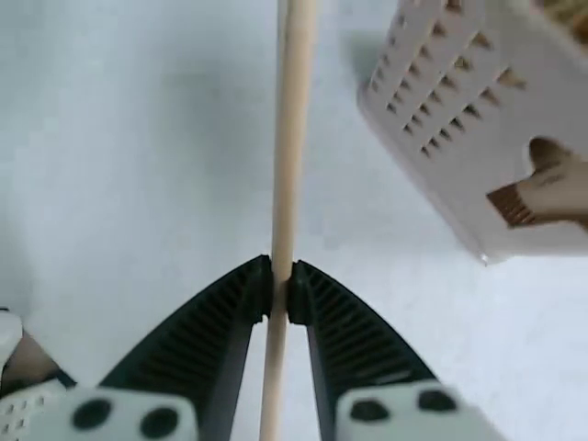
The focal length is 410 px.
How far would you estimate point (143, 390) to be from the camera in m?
0.082

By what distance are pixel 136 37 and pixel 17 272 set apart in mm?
165

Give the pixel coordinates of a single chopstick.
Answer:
(292, 138)

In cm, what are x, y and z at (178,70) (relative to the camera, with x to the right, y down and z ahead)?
(-7.9, -9.7, 26.7)

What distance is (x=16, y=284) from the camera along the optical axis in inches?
10.05

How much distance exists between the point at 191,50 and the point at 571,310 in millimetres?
293

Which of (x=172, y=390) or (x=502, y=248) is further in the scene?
(x=502, y=248)

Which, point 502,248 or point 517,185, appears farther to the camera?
point 502,248

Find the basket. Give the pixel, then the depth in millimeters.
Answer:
(459,138), 193 millimeters

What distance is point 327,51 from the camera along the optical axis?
26.9cm

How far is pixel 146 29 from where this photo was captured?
268mm

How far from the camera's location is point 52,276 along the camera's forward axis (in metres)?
0.256

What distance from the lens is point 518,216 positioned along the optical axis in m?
0.199

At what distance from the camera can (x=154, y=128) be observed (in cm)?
26.4

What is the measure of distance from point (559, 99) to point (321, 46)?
0.174 m

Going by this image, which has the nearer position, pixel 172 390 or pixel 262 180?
pixel 172 390

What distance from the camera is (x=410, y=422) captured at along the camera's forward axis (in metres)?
0.073

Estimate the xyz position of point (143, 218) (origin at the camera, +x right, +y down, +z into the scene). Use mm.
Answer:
(-100, -2, 261)

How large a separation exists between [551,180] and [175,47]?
0.228 m
